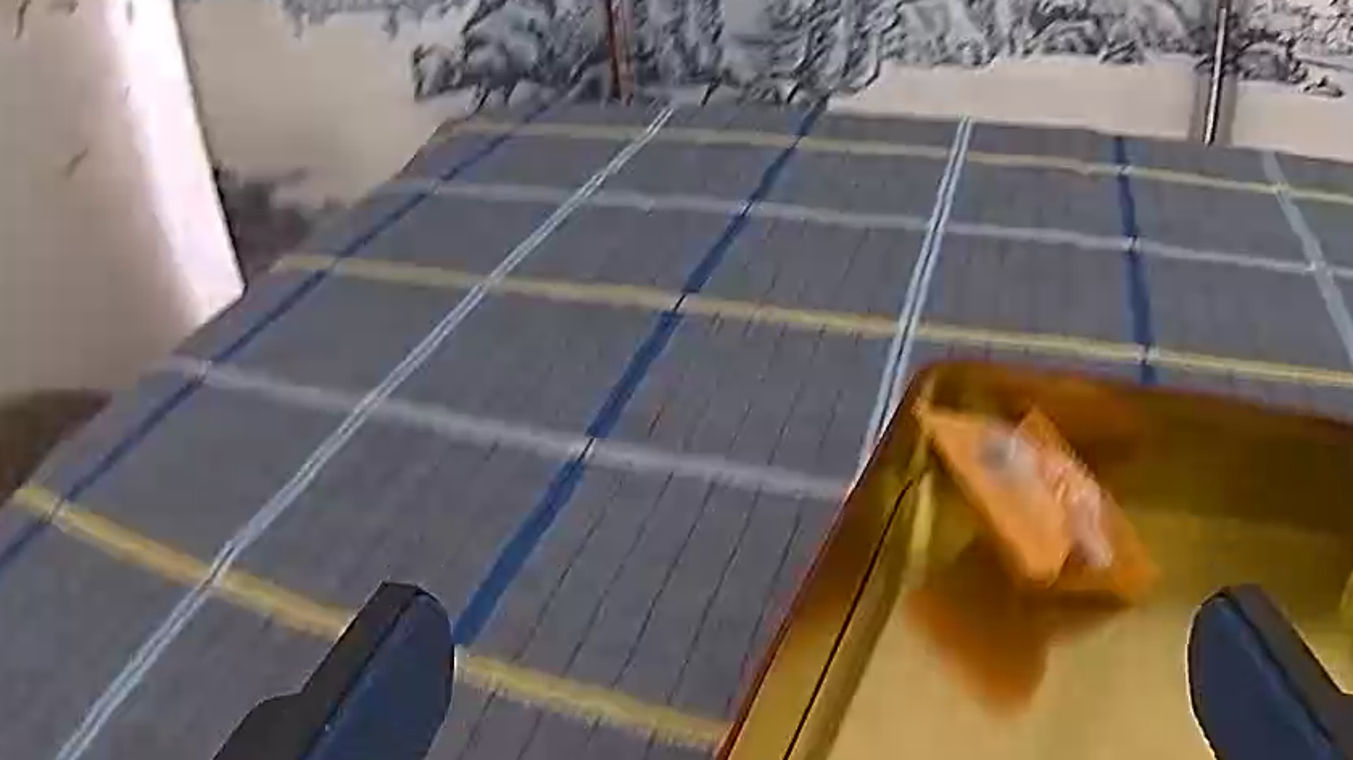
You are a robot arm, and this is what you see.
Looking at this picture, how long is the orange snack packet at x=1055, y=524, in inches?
2.6 in
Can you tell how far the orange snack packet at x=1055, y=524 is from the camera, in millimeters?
274 mm
